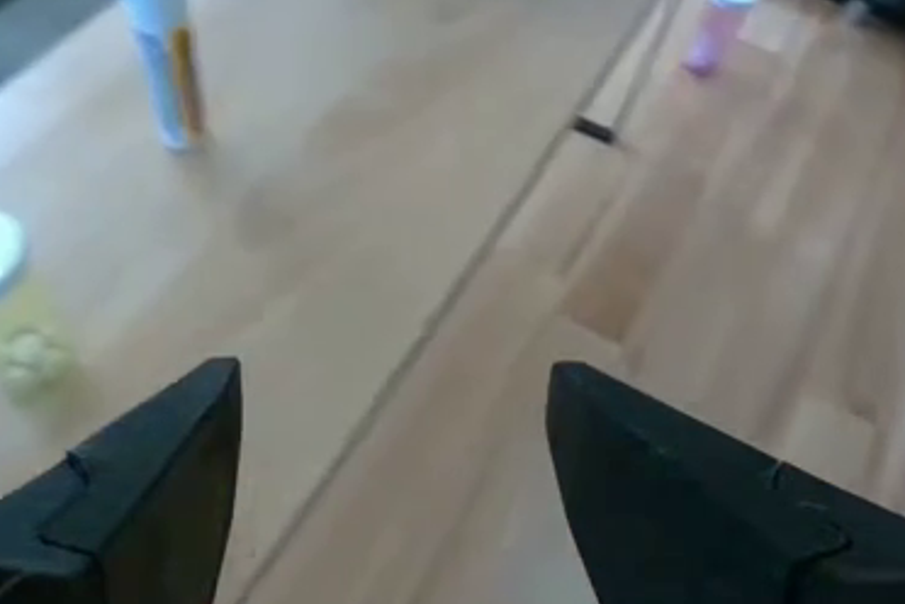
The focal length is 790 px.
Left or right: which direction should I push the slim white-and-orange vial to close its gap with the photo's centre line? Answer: Right.
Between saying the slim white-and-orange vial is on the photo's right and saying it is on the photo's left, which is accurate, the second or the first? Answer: The second.
